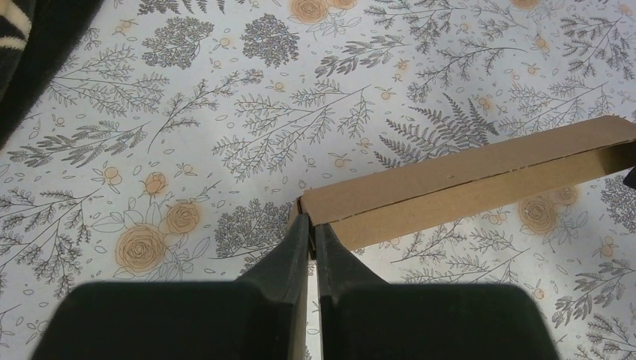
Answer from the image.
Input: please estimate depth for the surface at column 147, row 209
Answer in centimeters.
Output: 27.2
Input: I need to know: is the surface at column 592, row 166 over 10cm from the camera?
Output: yes
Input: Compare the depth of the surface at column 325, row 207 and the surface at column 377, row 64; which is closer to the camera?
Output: surface at column 325, row 207
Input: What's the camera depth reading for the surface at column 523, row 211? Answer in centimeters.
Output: 31.3
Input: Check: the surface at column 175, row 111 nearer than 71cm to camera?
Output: yes
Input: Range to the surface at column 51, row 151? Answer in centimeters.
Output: 27.5
